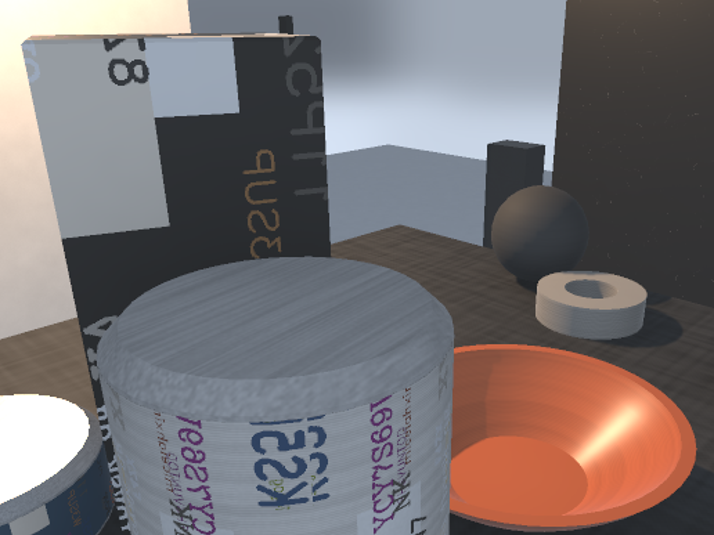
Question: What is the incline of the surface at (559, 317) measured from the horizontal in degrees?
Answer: 90 deg

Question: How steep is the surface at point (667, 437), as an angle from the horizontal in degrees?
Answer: 48 deg

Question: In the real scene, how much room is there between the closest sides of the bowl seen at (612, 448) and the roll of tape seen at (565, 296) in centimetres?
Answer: 9.0 centimetres

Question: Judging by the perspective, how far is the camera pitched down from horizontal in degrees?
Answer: 20 deg

